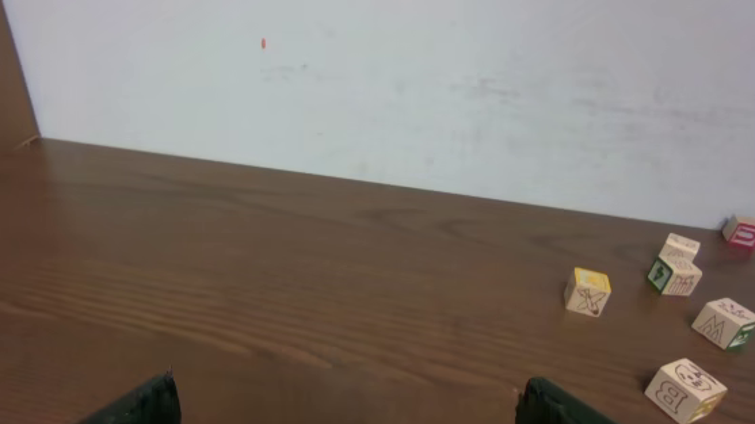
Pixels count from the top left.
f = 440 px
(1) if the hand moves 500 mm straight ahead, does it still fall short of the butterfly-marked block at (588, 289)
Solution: No.
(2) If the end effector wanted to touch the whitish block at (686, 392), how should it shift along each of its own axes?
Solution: The gripper should go 227 mm right, 147 mm down and 150 mm forward.
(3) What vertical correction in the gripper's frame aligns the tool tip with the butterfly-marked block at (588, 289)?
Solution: Move 135 mm down.
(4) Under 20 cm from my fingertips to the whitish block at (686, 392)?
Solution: No.
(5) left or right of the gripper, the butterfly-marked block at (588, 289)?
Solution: It's right for the butterfly-marked block at (588, 289).
